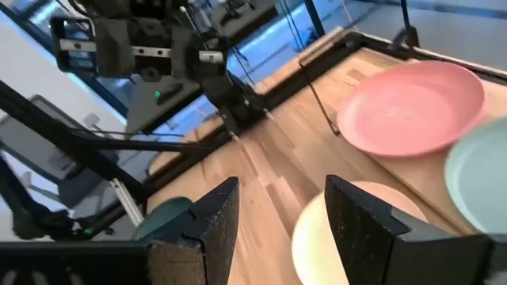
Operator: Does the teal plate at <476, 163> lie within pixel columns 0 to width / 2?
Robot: no
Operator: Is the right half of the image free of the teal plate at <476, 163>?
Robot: no
